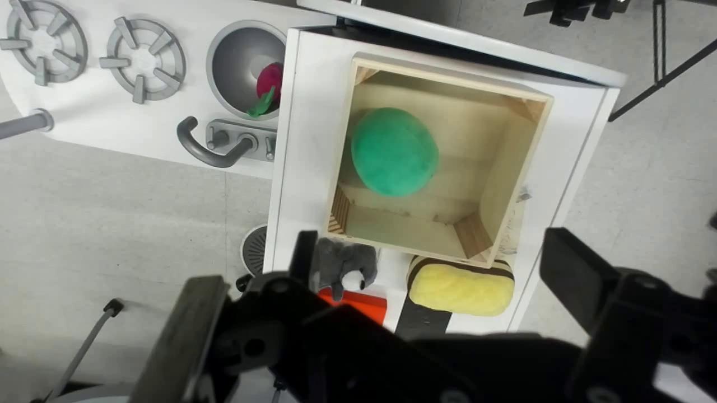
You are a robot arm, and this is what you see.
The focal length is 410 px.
Input: Can I get the width of the pale wooden box? Answer in a sentence.
Output: In reality, the pale wooden box is 145 millimeters wide.
Input: From the grey plush toy near <344, 269>, how far is the pale wooden box near <482, 112>? Answer in a sentence.
Output: The grey plush toy near <344, 269> and the pale wooden box near <482, 112> sit about 175 millimeters from each other.
